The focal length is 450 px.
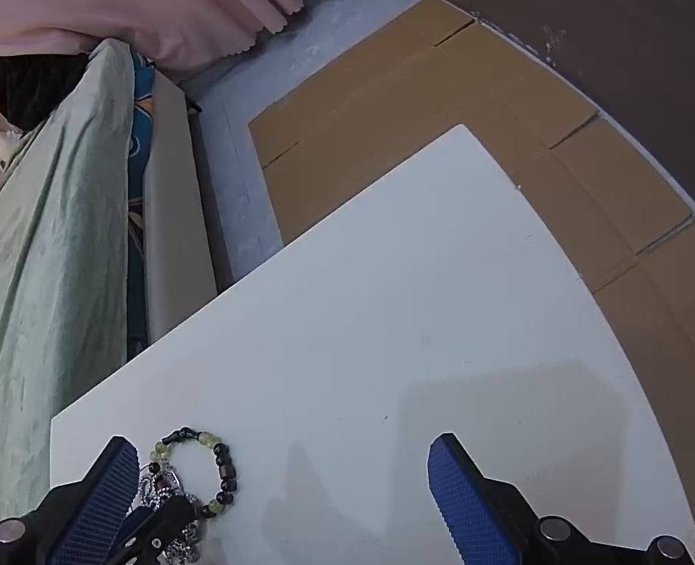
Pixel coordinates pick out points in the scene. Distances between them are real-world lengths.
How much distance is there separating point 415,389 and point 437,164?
124 mm

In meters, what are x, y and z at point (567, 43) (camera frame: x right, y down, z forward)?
(0.408, -0.430, 0.645)

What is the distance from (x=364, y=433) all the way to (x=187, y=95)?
1673 millimetres

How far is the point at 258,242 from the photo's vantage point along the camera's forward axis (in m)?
1.024

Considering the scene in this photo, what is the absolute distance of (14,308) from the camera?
22.73 inches

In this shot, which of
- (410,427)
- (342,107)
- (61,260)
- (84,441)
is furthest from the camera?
(342,107)

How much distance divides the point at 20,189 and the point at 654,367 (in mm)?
1423

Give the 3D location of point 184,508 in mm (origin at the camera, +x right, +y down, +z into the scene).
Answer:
(-89, 128, 217)

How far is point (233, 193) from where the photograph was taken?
3.822 feet

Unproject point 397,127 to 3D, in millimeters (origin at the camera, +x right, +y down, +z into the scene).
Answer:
(116, -340, 941)

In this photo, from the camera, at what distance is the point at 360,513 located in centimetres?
18.4

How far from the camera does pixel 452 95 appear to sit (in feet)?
2.927

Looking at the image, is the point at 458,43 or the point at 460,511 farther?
the point at 458,43

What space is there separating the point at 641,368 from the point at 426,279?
49.1 centimetres

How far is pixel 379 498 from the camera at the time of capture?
0.600 ft

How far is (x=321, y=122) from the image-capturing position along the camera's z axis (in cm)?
109.1

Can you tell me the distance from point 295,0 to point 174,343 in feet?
4.766

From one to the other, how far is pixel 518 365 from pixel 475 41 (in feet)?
3.258

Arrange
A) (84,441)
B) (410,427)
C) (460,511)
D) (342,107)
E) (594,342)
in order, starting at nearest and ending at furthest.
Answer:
(460,511), (594,342), (410,427), (84,441), (342,107)

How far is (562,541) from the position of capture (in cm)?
6.9

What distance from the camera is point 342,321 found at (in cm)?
23.6

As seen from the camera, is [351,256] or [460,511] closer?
[460,511]
